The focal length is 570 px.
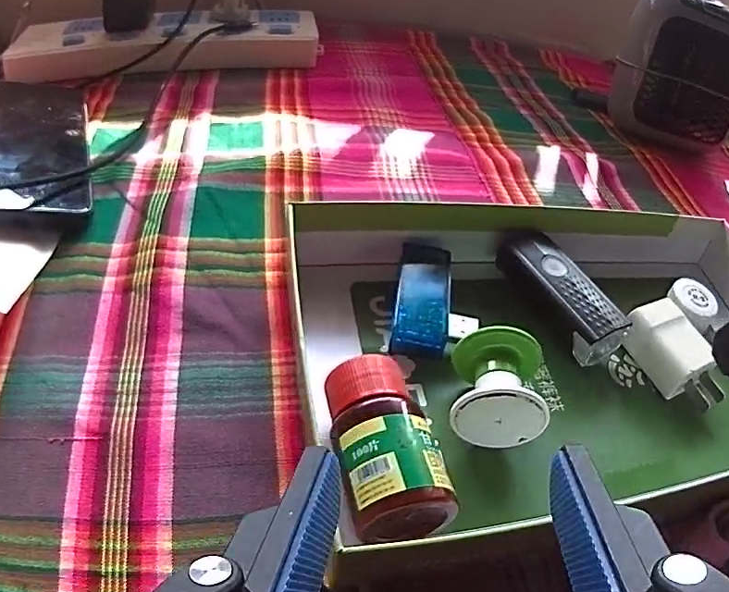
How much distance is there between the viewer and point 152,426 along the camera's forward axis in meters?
0.192

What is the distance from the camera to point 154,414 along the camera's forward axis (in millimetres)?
195

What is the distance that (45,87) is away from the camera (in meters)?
0.329

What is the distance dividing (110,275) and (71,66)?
0.763 feet

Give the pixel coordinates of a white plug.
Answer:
[670, 347]

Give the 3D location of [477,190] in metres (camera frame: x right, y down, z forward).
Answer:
(0.065, -0.062, 0.322)

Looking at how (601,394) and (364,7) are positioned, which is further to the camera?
(364,7)

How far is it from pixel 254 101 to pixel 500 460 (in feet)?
0.931

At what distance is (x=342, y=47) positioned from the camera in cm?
45.8

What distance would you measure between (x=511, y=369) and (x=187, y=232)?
0.530 feet

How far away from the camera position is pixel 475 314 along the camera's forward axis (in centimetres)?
24.7

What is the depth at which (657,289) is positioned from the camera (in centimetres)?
27.7

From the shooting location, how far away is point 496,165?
34.6 centimetres

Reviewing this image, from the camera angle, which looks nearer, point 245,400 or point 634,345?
point 245,400

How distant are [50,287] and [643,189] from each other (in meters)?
0.368

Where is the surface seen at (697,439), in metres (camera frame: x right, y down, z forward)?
(0.143, 0.063, 0.211)

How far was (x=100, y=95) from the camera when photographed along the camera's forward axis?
0.358 meters

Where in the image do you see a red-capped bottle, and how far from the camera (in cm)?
(392, 453), 15.9 cm

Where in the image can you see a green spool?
[499, 384]

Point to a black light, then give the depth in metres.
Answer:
(563,296), 0.230 metres

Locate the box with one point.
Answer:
(480, 222)

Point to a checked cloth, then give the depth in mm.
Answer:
(73, 425), 186 mm

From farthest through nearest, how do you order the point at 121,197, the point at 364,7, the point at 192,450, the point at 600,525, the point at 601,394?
the point at 364,7, the point at 121,197, the point at 601,394, the point at 192,450, the point at 600,525
